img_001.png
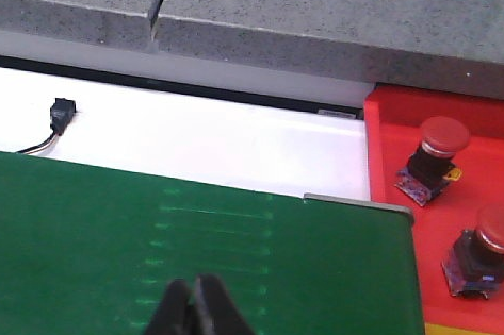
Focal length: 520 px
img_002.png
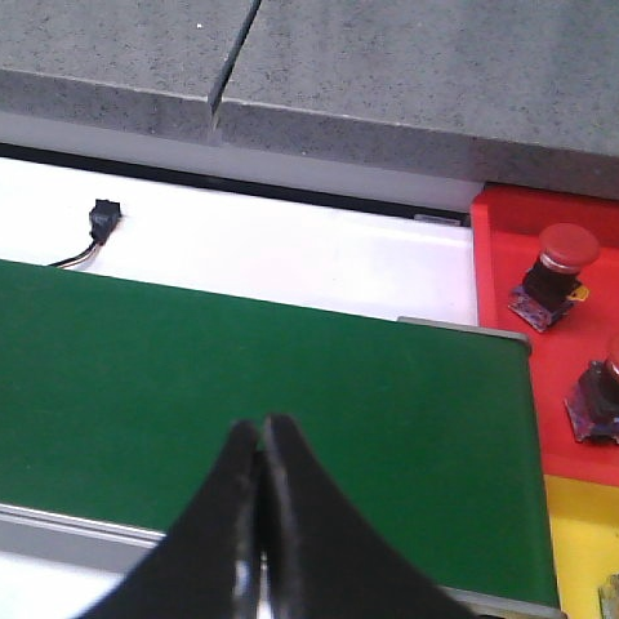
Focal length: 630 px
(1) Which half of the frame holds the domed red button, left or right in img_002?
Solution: Right.
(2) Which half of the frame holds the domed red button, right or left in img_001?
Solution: Right.
